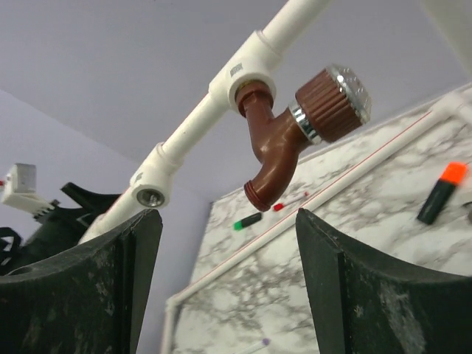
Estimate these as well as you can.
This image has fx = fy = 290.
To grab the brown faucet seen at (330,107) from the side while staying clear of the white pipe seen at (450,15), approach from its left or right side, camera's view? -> Left
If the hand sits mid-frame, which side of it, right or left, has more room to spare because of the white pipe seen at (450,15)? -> Left
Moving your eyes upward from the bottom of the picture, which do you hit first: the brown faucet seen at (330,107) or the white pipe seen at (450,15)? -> The brown faucet
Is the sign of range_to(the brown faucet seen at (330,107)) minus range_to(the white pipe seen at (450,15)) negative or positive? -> Negative
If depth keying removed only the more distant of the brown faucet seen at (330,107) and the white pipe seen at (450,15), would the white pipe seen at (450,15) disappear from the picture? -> Yes
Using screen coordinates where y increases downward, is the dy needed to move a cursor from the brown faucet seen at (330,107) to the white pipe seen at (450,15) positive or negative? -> Negative
